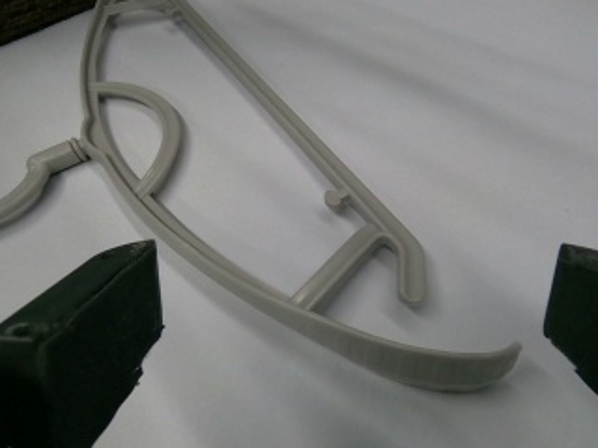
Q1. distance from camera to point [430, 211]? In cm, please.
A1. approximately 18.2 cm

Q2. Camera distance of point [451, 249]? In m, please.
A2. approximately 0.168 m

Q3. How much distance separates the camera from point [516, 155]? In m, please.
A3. approximately 0.197 m

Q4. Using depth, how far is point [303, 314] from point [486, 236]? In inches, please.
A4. approximately 3.4 in

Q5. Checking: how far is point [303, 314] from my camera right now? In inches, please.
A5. approximately 5.8 in

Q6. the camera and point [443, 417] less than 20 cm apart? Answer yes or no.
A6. yes

